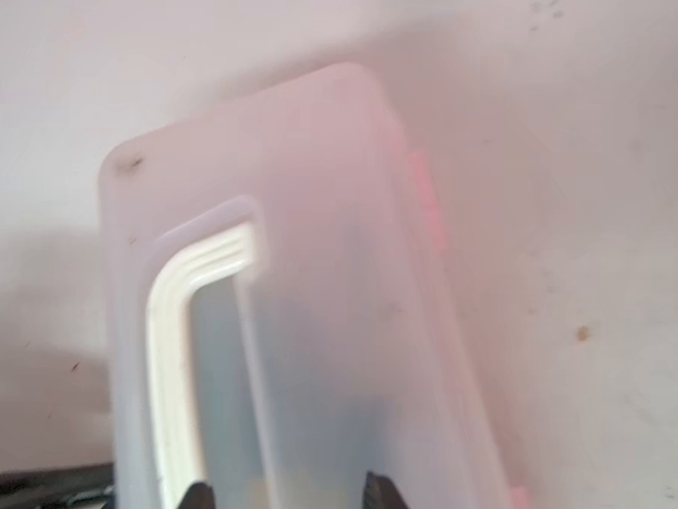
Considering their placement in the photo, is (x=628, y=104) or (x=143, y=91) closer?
(x=628, y=104)

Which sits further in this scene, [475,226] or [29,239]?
[29,239]

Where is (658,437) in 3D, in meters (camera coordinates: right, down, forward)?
(0.158, 0.085, 0.283)

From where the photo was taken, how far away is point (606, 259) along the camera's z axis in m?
0.307

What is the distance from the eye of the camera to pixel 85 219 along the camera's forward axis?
380 millimetres

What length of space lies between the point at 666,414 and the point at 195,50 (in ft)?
1.265

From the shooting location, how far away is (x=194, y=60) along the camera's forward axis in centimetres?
39.7

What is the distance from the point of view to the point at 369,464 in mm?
194

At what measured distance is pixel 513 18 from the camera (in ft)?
1.161

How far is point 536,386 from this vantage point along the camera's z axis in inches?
11.72

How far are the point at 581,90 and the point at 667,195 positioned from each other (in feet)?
0.252

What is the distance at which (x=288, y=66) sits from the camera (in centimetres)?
37.9

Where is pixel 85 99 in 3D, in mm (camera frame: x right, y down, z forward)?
(-220, -126, 409)

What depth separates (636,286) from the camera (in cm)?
30.1

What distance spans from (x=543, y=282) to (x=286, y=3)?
0.272 meters

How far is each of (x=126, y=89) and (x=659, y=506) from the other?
1.424ft

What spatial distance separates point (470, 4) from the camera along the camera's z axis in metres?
0.363

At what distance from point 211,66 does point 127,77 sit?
0.078m

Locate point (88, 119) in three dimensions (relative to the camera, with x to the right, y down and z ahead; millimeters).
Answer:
(-214, -107, 404)

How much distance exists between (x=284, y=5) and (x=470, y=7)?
142 mm

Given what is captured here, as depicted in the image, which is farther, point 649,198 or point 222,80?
point 222,80
